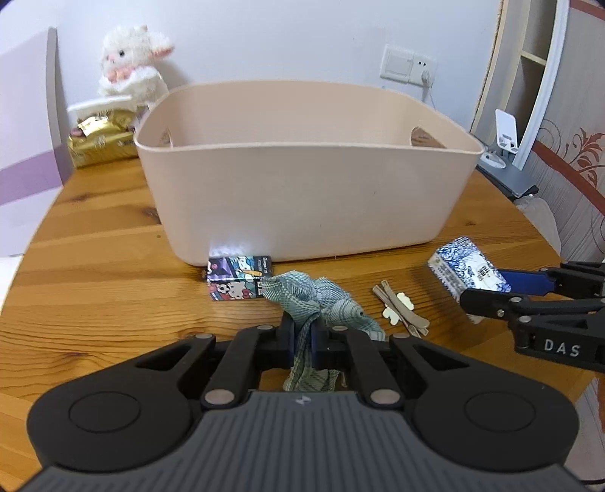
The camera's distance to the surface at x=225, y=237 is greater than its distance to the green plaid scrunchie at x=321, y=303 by 65 mm.
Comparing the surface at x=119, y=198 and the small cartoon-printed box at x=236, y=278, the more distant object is the surface at x=119, y=198.
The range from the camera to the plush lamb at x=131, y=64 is 365 mm.
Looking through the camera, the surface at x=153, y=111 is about 209 mm away.
